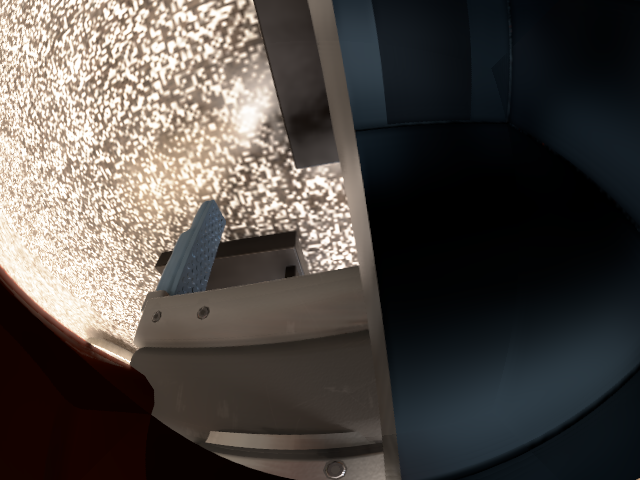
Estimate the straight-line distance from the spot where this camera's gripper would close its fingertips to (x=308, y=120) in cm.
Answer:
6.3

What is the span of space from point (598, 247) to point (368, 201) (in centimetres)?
8.2

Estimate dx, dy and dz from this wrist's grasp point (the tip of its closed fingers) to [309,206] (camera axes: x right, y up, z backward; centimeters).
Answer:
(0.0, 0.4, -10.4)

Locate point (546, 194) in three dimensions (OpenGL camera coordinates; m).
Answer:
(0.086, 0.017, -0.068)

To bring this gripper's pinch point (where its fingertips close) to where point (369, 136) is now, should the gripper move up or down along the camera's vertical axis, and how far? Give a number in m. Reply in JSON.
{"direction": "up", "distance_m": 0.025}

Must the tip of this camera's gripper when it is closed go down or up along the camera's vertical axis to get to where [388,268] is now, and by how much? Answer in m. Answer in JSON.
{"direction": "down", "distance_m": 0.037}

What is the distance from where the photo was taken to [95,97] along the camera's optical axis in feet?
0.505

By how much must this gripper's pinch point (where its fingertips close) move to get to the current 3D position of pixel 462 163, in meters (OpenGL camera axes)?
(0.071, 0.002, 0.060)

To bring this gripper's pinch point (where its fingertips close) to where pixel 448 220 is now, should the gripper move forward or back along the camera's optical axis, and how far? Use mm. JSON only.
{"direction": "back", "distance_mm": 83}

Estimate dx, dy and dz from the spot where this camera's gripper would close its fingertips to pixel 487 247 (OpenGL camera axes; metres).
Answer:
(0.056, -0.032, 0.094)

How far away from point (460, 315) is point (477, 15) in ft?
0.518

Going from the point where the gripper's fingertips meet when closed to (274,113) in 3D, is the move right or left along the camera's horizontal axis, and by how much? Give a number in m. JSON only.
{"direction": "left", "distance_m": 0.027}

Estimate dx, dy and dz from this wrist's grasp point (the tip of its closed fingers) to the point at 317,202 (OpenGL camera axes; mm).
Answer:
(8, 7, -101)

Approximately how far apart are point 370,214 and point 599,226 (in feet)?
0.288

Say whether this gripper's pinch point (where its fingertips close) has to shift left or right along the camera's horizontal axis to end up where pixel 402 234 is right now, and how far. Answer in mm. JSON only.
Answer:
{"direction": "right", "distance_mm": 34}

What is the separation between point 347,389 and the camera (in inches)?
1.79

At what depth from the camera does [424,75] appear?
0.112m

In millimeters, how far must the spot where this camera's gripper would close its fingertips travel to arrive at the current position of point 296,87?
78

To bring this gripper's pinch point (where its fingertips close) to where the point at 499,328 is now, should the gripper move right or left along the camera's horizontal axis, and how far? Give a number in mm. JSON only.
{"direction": "right", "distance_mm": 48}

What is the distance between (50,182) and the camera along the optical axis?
206 millimetres
